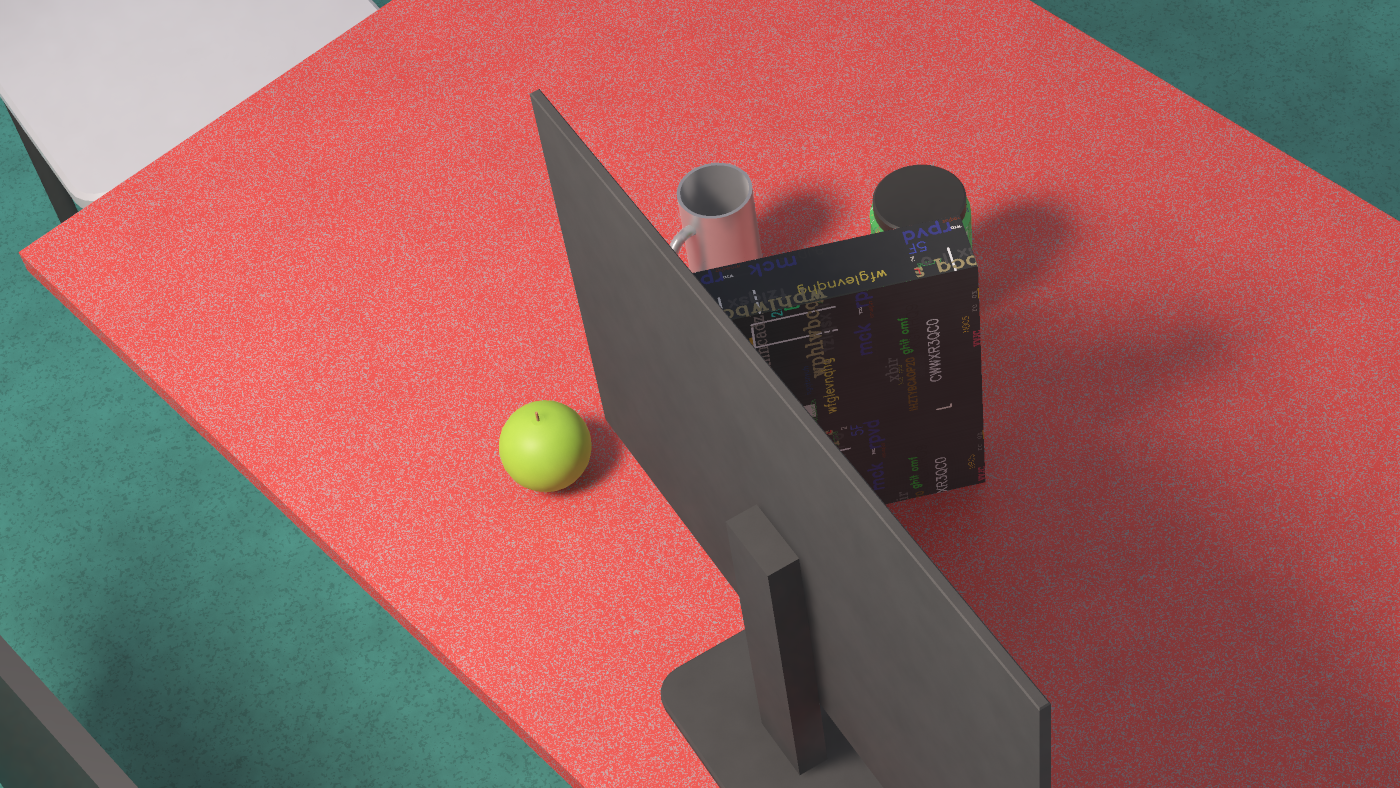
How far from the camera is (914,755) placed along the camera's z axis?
5.300ft

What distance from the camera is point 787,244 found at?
218.4cm

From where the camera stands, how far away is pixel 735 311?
1.783 metres

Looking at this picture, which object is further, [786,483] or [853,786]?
[853,786]

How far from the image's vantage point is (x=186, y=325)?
2205mm

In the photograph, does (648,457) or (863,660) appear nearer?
(863,660)

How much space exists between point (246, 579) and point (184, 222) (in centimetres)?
84.3

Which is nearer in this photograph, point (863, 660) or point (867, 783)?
point (863, 660)

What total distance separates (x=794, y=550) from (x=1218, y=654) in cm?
42.1

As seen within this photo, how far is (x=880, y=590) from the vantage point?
1.499 m

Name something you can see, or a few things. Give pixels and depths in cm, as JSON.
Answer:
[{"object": "box", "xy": [875, 348], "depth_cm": 183.6}]

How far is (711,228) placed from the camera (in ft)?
6.809

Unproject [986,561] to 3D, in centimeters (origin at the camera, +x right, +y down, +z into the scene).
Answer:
(23.1, 13.5, 194.8)

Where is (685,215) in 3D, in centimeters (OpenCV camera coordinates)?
(-1.2, -15.3, 208.0)

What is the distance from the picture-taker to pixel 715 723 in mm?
1871

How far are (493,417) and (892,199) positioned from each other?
1.289 ft

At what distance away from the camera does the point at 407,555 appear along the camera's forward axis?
2016 mm

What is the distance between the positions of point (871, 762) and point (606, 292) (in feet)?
1.275
